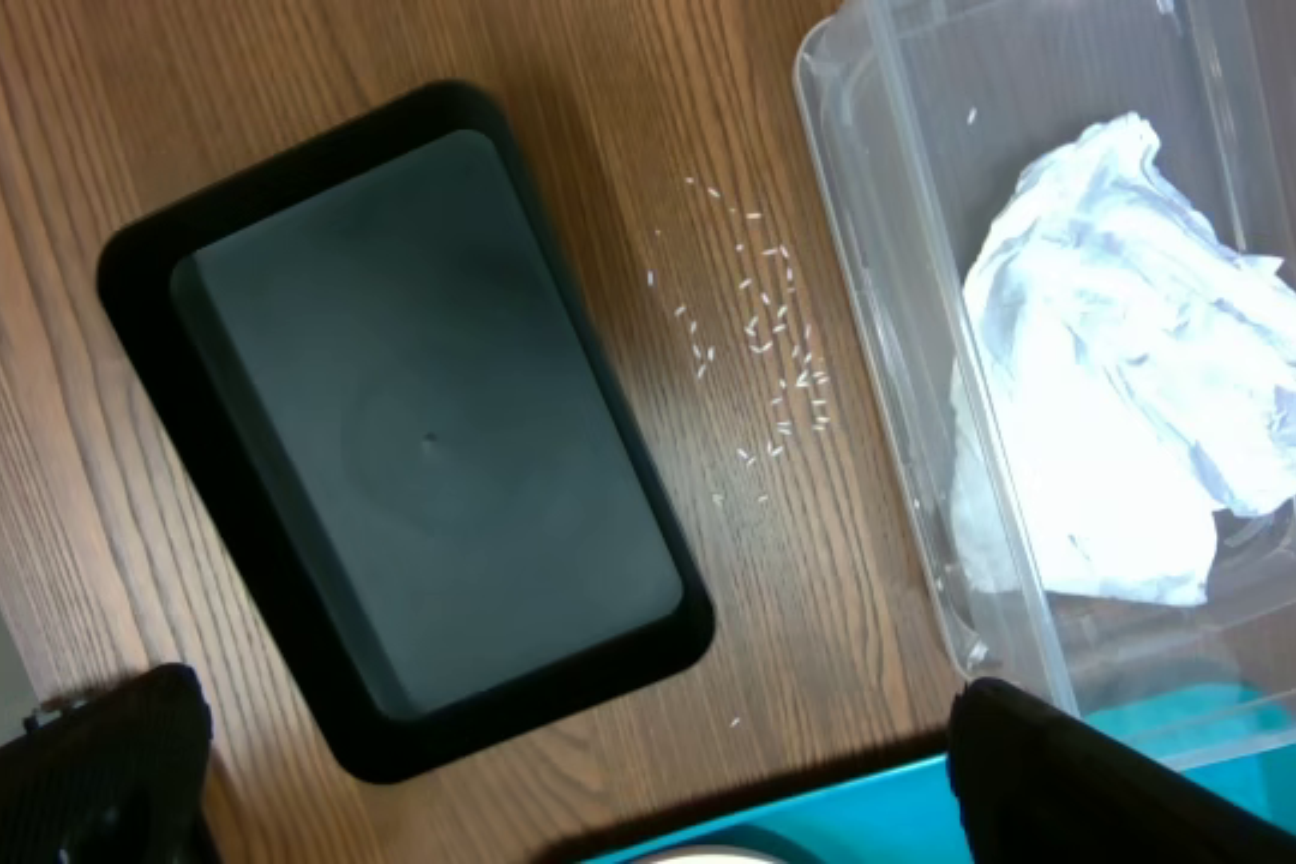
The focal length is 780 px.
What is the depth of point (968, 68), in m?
0.341
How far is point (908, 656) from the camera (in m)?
0.386
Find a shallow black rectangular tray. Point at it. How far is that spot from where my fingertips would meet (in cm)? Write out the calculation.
Where the fingertips would meet: pixel (576, 710), depth ≈ 9.5 cm
Shallow black rectangular tray: pixel (402, 728), depth ≈ 39.2 cm
Forward = object depth - fingertip depth = 39.2 - 9.5 = 29.7 cm
Right of the fingertips ≈ -9.1 cm
Down from the fingertips ≈ 11.4 cm
Straight-line distance = √(forward² + right² + down²) = √(29.7² + (-9.1)² + 11.4²) = 33.1 cm
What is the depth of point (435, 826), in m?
0.404
